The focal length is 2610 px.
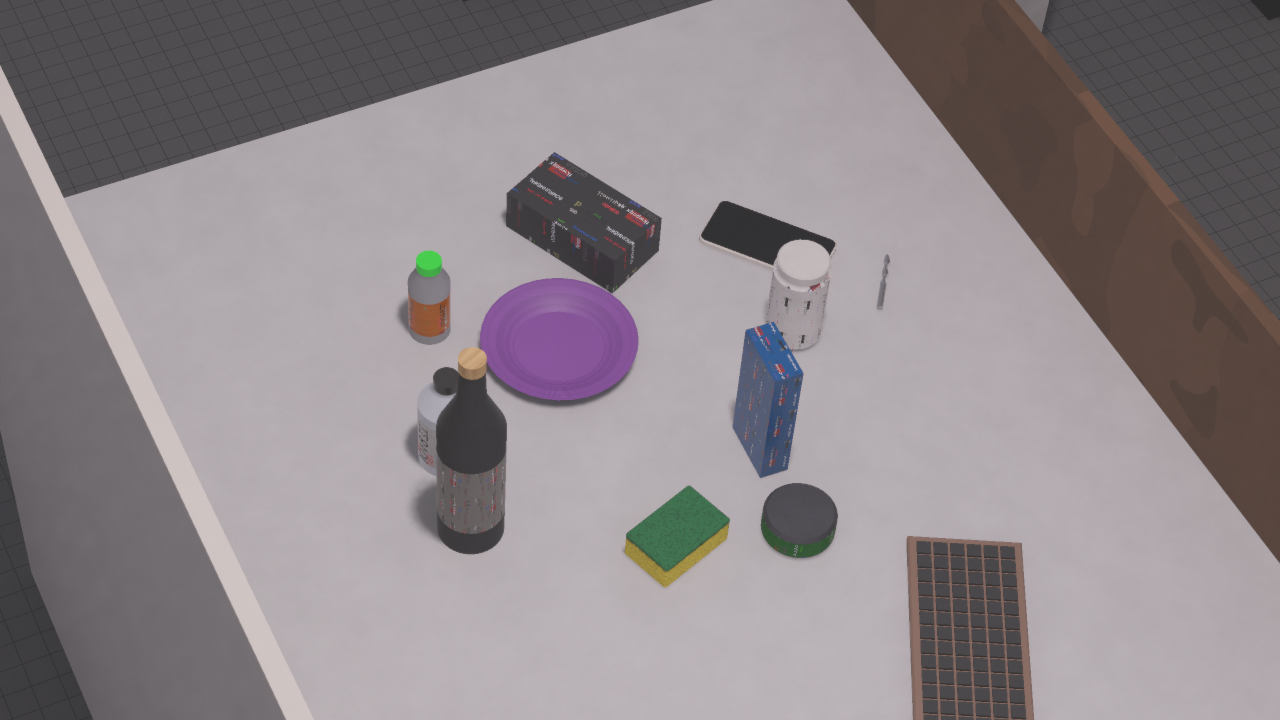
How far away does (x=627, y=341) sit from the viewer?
3.113 metres

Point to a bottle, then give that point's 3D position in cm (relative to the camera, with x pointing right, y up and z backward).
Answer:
(471, 462), at (-18.0, -10.9, -279.2)

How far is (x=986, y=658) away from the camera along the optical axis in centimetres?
285.5

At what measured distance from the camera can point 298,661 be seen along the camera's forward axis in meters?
2.824

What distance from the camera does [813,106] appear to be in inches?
133.88

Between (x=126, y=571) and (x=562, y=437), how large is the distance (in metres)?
0.554

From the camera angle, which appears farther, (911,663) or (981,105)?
(981,105)

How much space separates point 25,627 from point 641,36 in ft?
3.993

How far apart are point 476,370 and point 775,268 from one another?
50.0cm

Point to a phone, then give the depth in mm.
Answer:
(754, 234), 3242 mm

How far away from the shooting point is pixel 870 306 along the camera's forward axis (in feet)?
10.462

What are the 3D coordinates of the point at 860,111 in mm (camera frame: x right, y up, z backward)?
(287, 323, -3400)

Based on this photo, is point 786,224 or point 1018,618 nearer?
point 1018,618

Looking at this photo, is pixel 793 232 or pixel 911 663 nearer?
pixel 911 663

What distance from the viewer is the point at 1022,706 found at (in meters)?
2.819

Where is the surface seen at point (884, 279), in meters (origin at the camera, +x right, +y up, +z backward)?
(0.300, 0.099, -3.210)

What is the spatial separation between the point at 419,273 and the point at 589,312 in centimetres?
23.0

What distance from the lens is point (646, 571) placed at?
291.9 cm

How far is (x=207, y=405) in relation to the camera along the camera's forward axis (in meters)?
3.036
